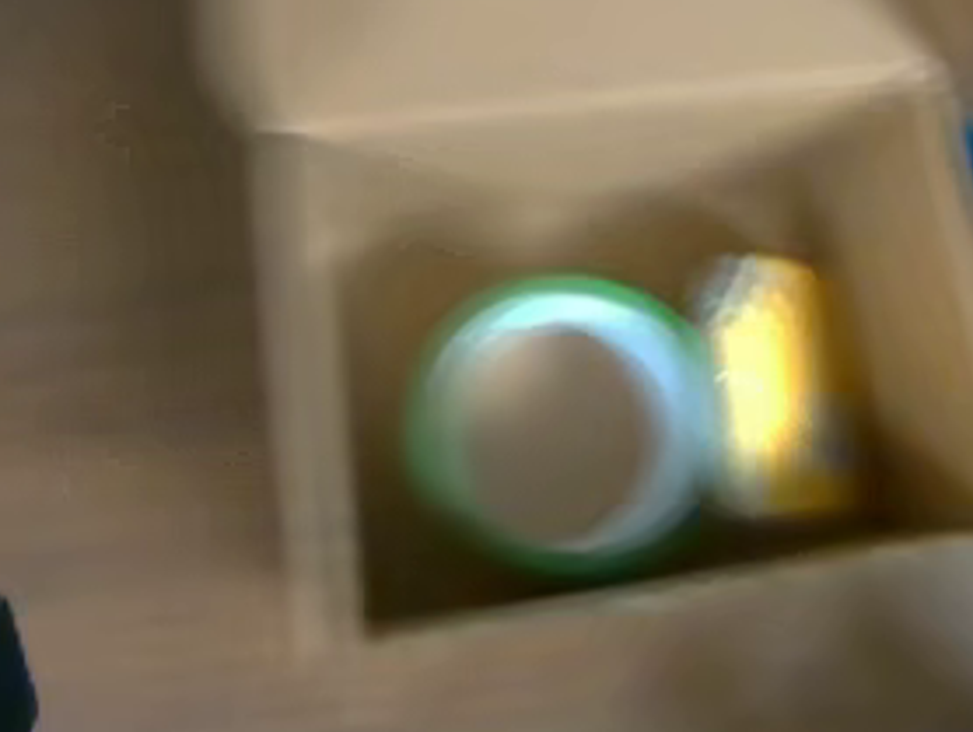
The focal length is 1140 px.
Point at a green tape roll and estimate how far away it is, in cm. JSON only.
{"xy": [544, 306], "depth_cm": 35.6}
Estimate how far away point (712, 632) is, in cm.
38.6
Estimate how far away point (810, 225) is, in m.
0.41
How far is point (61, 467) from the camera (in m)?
0.36
